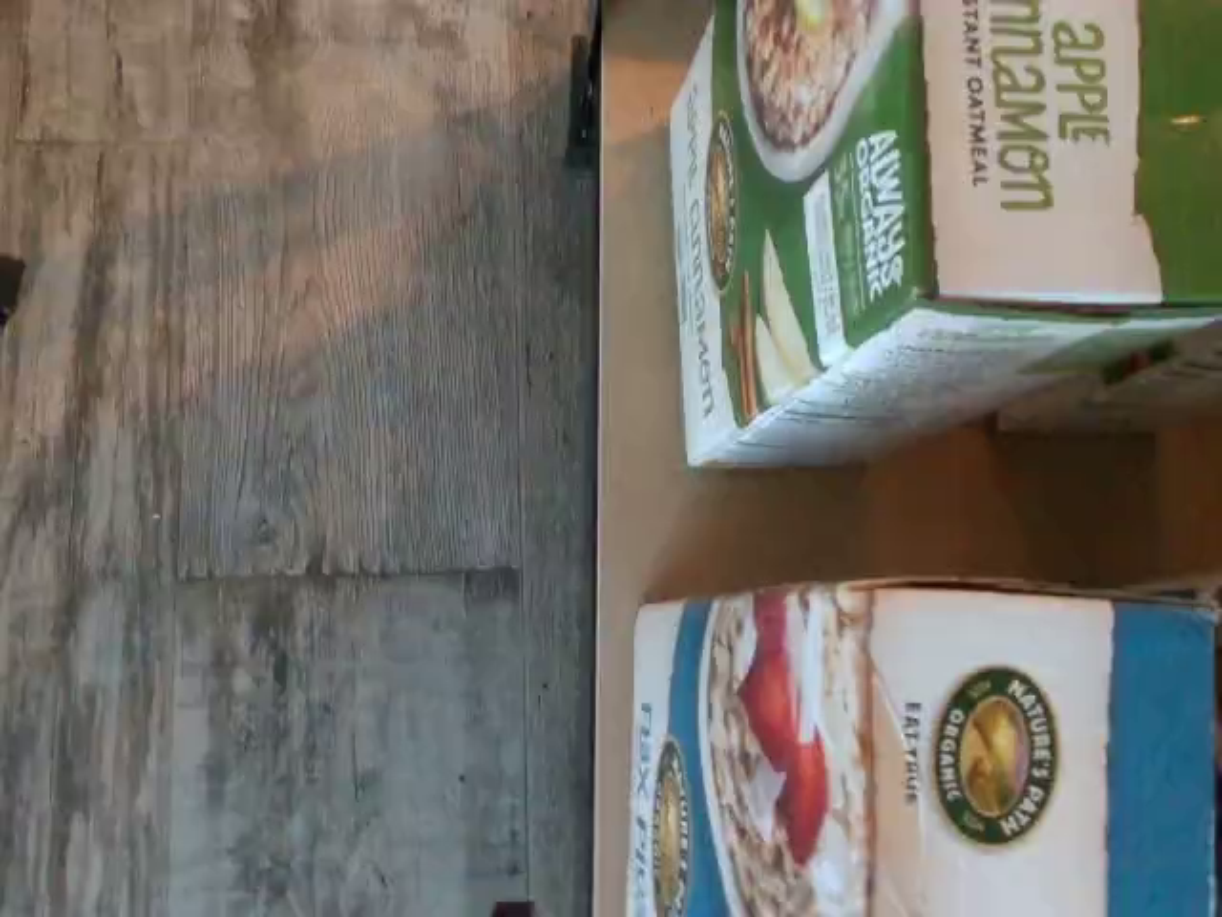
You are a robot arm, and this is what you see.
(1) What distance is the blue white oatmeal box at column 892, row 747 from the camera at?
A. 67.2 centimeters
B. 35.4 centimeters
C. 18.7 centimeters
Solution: C. 18.7 centimeters
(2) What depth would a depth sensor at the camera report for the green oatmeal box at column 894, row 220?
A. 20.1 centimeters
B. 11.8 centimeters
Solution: A. 20.1 centimeters
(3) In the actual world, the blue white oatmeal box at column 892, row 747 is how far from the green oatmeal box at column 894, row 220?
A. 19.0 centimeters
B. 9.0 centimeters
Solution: B. 9.0 centimeters
